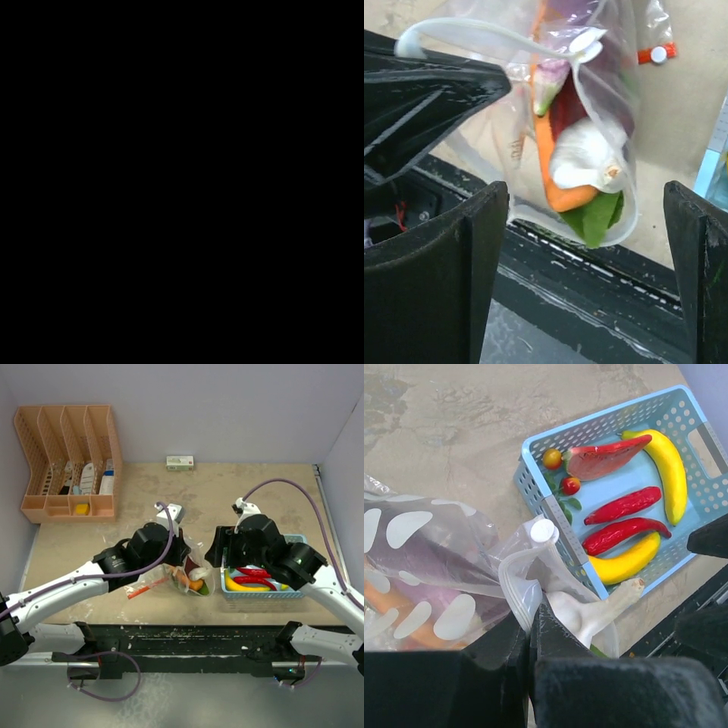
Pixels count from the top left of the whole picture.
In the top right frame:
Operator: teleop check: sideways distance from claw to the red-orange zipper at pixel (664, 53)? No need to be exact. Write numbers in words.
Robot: Right: eight centimetres
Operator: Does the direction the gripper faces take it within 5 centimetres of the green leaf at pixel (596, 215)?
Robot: No
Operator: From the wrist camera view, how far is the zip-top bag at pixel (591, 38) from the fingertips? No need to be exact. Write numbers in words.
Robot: Nine centimetres
